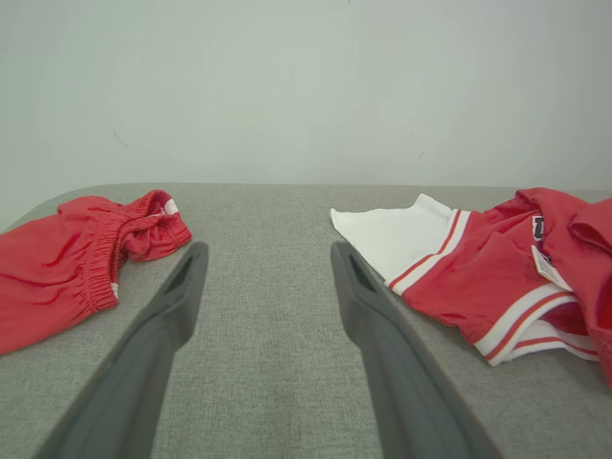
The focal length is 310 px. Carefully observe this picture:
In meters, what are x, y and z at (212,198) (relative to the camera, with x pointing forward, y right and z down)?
(0.373, -0.115, -0.038)

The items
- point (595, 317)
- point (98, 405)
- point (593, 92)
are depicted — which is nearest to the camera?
point (98, 405)

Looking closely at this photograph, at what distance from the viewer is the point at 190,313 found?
84mm

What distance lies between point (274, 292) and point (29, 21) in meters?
0.578

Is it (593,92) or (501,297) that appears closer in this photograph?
(501,297)

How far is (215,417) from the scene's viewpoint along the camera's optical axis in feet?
0.555

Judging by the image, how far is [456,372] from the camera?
0.683 ft

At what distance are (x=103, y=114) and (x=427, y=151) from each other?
1.958ft

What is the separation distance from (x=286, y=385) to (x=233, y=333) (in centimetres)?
5.0

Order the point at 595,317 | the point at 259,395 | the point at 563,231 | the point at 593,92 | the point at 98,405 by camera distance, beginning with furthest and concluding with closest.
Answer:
the point at 593,92 → the point at 563,231 → the point at 595,317 → the point at 259,395 → the point at 98,405

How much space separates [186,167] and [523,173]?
2.195 ft

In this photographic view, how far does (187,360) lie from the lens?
19.2 centimetres

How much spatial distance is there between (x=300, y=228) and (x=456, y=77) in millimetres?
435

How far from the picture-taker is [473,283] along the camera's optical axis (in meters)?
0.239

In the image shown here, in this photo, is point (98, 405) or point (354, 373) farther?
point (354, 373)

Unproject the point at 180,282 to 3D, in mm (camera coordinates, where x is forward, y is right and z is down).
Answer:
(86, -36, 15)

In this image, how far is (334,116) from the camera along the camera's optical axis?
561 millimetres

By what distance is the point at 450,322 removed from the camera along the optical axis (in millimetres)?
222

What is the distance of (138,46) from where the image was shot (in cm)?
45.6

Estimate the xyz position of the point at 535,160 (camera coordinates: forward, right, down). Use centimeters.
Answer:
(66.1, 44.9, -13.6)

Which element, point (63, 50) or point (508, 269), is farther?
point (63, 50)

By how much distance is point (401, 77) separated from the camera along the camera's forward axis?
54.3 cm

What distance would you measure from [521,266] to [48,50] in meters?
0.679
